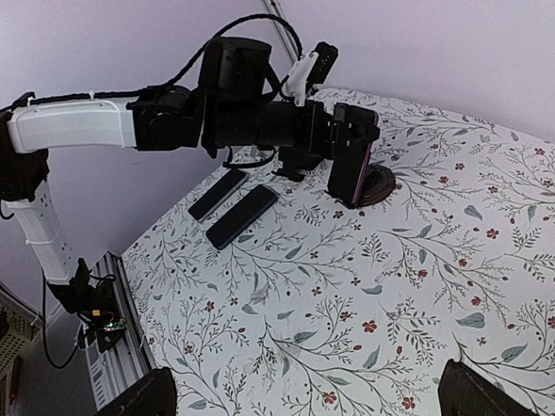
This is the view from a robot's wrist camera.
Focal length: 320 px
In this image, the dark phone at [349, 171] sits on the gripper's right.
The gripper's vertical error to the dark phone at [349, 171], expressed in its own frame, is 45 mm down.
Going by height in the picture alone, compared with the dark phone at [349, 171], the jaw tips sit lower.
